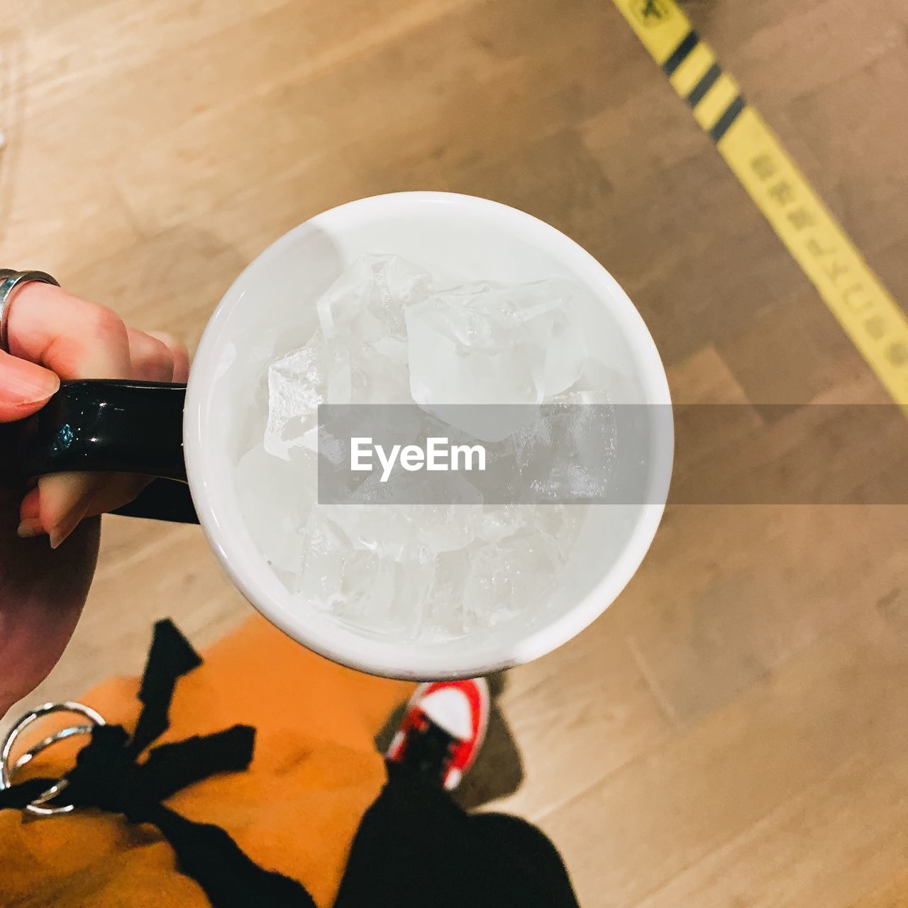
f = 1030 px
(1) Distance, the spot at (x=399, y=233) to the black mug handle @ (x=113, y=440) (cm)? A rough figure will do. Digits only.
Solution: 6
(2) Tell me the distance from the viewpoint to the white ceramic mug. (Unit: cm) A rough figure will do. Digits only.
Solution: 20
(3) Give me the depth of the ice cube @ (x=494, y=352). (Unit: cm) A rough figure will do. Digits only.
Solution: 20
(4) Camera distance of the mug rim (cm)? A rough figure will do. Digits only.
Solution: 17
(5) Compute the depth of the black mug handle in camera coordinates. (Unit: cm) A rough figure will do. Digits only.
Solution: 18
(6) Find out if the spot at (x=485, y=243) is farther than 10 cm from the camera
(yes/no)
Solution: Yes.
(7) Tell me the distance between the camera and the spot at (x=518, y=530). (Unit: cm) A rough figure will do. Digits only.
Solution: 20
